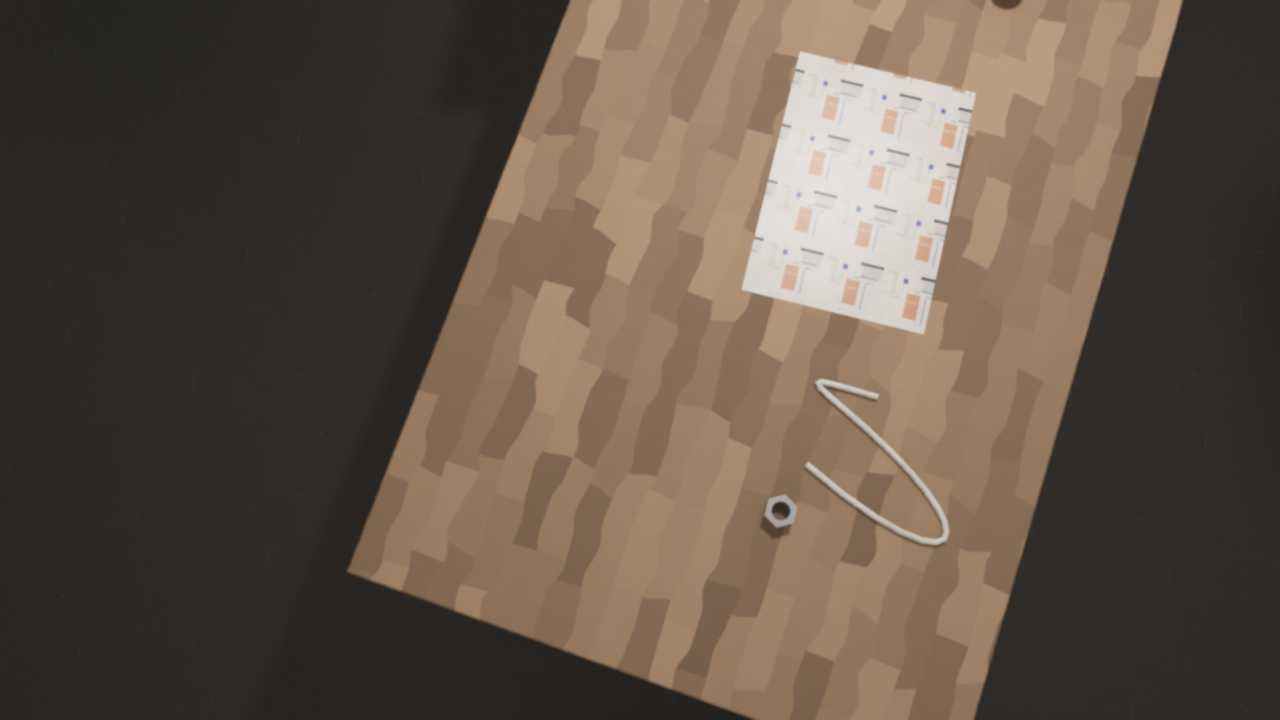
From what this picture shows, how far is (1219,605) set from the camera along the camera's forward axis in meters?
2.037

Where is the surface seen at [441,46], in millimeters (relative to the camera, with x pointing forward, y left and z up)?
(2222, 339, 536)

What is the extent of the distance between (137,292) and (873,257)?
127.6cm

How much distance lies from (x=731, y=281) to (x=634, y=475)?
0.246 metres

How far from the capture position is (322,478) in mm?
2077

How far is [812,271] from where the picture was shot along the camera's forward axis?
4.834 ft

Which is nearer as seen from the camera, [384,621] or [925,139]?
[925,139]

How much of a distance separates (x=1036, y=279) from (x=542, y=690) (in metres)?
1.008

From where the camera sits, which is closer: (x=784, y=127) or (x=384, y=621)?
(x=784, y=127)

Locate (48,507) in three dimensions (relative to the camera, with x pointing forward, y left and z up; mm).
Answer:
(2068, 941, -235)

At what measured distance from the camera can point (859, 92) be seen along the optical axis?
151.5 cm

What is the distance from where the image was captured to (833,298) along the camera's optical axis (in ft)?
4.813

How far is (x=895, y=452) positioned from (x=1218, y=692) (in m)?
0.942

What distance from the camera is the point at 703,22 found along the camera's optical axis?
153.3 cm

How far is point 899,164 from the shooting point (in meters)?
1.498

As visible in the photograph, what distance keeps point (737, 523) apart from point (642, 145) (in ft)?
1.467

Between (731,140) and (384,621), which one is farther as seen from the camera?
(384,621)

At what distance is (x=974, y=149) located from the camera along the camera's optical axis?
150.2 centimetres

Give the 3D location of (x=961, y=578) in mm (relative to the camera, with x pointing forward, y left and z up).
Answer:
(1406, -348, -236)

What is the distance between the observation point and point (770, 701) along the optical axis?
1381mm

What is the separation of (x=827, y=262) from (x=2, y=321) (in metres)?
1.417
